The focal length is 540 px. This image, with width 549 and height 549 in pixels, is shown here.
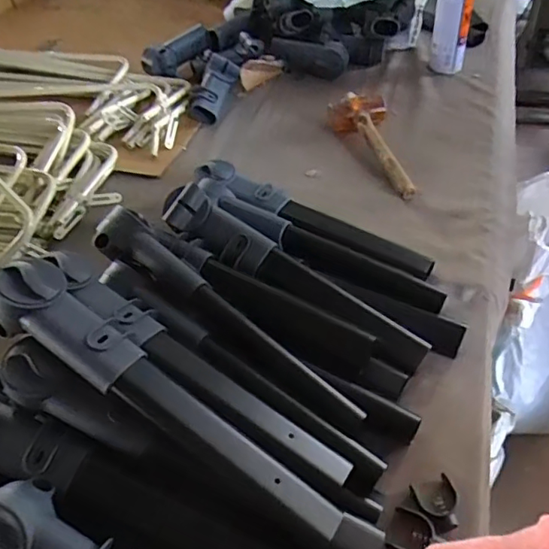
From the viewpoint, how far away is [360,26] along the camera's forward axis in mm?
1241

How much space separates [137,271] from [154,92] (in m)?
0.577

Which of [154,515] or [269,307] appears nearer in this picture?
[154,515]

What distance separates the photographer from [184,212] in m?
0.715

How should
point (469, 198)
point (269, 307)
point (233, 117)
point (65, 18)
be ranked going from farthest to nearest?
point (65, 18)
point (233, 117)
point (469, 198)
point (269, 307)

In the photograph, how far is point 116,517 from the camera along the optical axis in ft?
1.594

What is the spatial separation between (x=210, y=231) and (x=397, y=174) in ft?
1.126

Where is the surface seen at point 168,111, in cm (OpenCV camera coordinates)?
(-20.2, -30.9, 102.9)

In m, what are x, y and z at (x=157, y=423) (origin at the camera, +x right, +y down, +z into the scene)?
(-0.106, 0.135, 0.490)

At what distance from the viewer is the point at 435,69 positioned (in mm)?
1145

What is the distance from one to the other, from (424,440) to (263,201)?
15.79 inches

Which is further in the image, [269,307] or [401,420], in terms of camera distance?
[269,307]

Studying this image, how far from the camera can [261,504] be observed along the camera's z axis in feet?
1.547

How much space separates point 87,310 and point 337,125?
628 mm

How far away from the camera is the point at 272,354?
1.933 ft

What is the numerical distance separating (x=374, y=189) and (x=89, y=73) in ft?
2.282

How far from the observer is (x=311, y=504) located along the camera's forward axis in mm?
471

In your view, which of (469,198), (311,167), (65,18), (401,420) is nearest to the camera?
(401,420)

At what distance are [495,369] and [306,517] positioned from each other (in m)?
0.585

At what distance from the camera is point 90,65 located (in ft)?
3.868

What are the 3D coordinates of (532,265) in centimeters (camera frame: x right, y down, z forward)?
(41.8, -1.5, 87.6)

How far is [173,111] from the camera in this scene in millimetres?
1040

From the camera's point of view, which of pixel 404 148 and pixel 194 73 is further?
pixel 194 73
